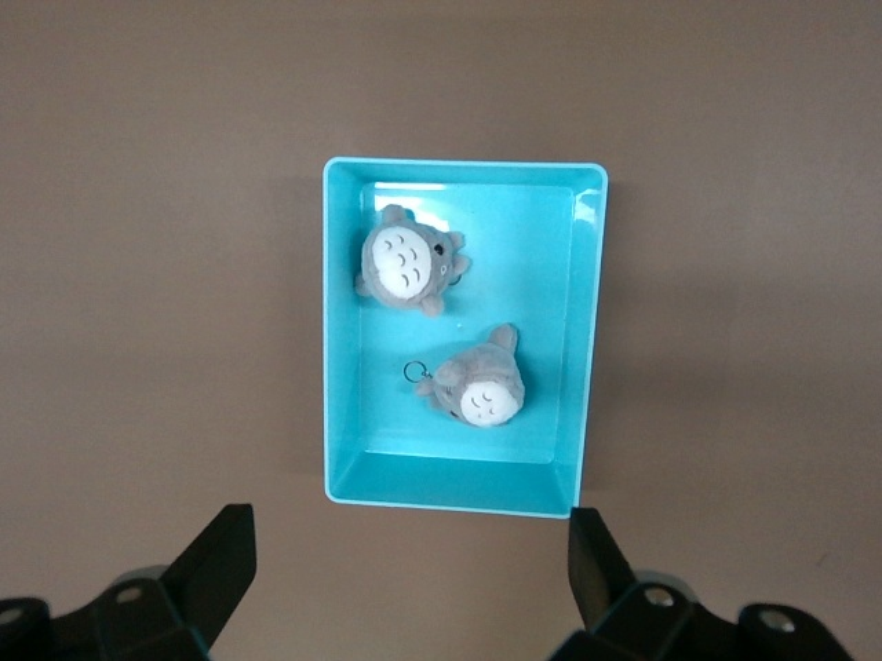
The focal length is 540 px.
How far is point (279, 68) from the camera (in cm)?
54.1
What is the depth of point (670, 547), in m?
0.606
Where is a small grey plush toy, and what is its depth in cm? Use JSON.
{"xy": [411, 262], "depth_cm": 49.9}
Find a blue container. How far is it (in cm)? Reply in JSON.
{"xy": [528, 219], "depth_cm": 55.4}
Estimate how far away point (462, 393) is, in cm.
51.9
